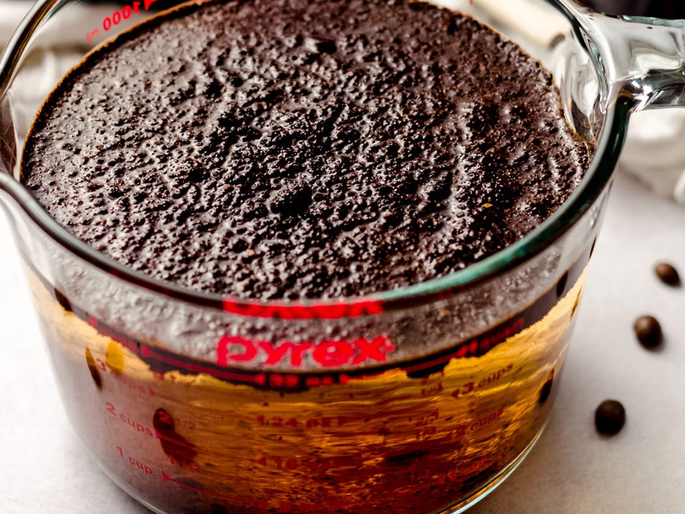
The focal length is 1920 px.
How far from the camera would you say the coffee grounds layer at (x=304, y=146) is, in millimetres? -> around 482 mm
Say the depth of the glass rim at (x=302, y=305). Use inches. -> around 16.4 in
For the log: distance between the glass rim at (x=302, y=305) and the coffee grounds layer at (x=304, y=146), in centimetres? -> around 7.5 cm
